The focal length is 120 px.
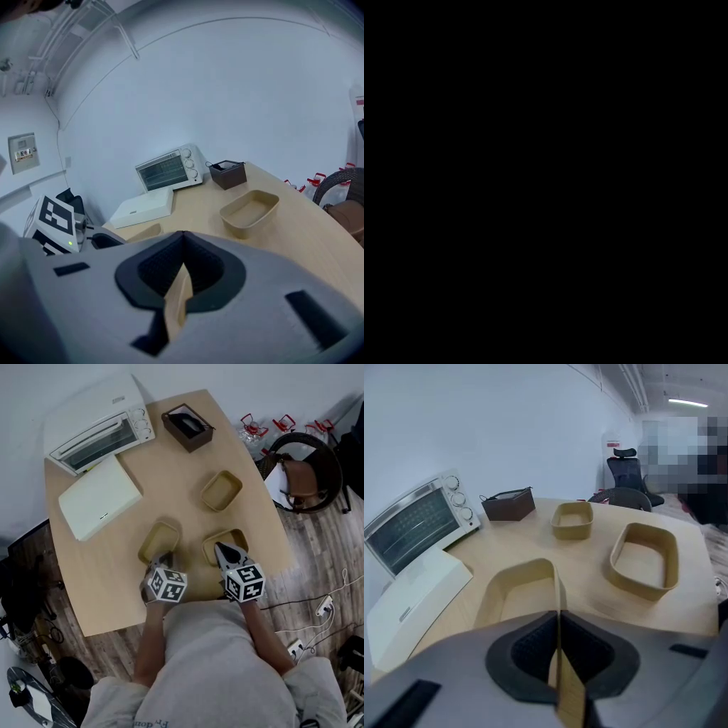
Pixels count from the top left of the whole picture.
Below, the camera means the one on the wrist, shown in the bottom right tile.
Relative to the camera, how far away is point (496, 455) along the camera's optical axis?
2.146 feet

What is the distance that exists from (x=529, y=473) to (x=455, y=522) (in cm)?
66.5

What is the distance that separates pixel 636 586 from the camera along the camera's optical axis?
0.15 meters

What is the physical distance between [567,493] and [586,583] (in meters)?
1.20

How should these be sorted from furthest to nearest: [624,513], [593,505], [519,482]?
[519,482], [593,505], [624,513]

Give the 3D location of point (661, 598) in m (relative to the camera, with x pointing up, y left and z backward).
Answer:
(-0.088, -0.189, -0.146)

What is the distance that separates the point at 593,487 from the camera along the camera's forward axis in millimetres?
1603

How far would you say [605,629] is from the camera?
0.07m

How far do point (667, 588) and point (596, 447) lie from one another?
2000 millimetres

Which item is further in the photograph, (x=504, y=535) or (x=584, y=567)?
(x=504, y=535)

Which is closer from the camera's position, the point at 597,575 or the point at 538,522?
the point at 597,575

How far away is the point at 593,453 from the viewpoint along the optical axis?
4.555ft

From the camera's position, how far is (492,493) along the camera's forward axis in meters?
0.72

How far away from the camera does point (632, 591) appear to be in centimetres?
16.7

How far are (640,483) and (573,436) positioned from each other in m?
1.10

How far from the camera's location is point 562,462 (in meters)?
1.06

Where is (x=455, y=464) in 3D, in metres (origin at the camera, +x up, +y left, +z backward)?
(0.425, 0.486, -0.516)

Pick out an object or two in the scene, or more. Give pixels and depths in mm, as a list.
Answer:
- tan oval container (515, 593): 176 mm
